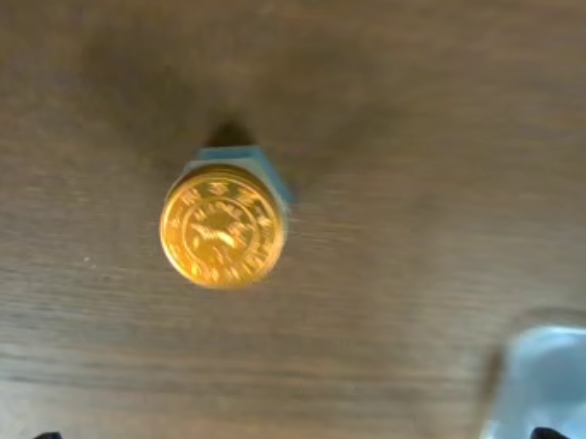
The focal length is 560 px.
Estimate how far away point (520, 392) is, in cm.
25.6
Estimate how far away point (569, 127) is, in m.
0.21
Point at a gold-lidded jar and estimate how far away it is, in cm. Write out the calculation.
Position in the image: (226, 202)
Edge pixels: (161, 216), (287, 216)
Size in pixels = 287 - 161 = 126 px
Real size: about 3.9 cm
Distance = focal length * real size / size in pixels = 560 * 3.9 / 126 = 17.3 cm
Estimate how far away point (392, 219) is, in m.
0.23
